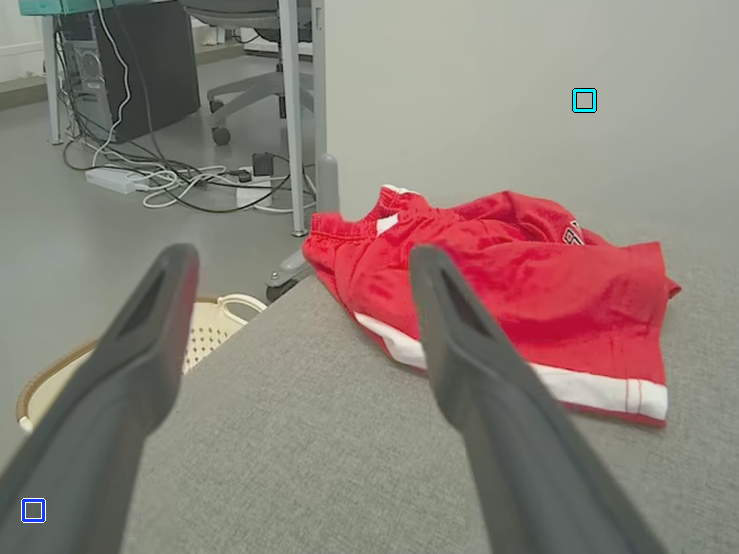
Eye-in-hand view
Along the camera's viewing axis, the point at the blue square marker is 2.3 inches out.
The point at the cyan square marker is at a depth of 30.2 inches.
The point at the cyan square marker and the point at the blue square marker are 32.6 inches apart.
